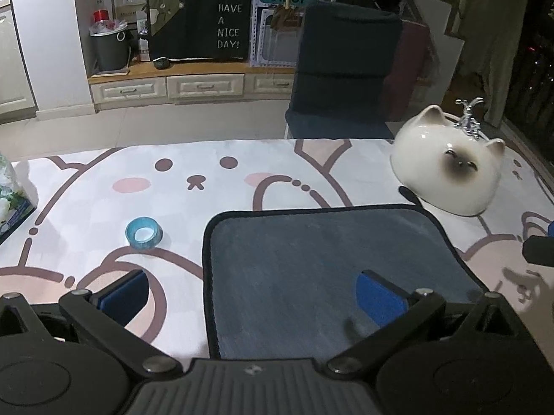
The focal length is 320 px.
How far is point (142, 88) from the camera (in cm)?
181.4
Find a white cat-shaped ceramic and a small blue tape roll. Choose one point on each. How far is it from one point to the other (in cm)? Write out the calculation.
White cat-shaped ceramic: at (453, 170), depth: about 35.1 cm
Small blue tape roll: at (139, 223), depth: about 33.6 cm
Gap in the image plane: about 39.5 cm
Depth gap = 35.1 - 33.6 = 1.5 cm
Total distance = sqrt(gap in the image plane^2 + depth gap^2) = sqrt(39.5^2 + 1.5^2) = 39.5 cm
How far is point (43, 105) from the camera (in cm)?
174.0
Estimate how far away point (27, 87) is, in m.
1.628
